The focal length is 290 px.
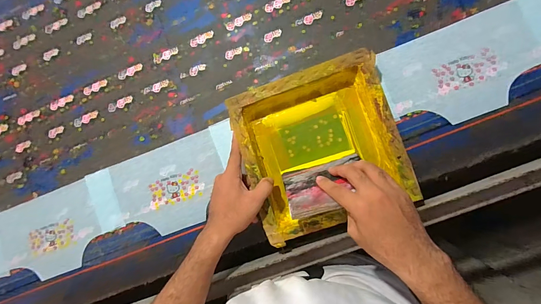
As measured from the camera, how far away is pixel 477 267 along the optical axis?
37.26 inches

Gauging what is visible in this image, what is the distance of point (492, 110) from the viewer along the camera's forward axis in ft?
1.510

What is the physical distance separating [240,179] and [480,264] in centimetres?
96.1

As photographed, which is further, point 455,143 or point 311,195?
point 455,143

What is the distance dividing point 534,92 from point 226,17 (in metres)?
0.526

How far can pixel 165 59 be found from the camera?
0.544 metres

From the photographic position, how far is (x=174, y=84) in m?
0.535

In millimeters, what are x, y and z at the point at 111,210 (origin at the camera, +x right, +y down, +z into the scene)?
(-296, 109, 535)

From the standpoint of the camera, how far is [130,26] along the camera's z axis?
55.8 cm

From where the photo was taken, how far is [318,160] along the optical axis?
485mm

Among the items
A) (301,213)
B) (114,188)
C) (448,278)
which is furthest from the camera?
(114,188)

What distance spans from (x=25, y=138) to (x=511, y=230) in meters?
1.614

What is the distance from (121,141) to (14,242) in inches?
11.67

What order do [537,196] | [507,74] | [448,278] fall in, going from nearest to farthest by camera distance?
[448,278] → [507,74] → [537,196]

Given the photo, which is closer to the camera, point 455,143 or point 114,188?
point 455,143

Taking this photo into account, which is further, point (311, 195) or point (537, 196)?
point (537, 196)

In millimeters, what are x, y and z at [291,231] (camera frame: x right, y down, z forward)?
(33, 124, 448)

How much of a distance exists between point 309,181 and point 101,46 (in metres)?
0.482

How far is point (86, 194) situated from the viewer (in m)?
0.543

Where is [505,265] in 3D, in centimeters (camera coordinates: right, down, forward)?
(79.8, 38.6, 97.5)

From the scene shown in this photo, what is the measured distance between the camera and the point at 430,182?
48.2 cm

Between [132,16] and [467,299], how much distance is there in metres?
0.689

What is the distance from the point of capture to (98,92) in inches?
21.98
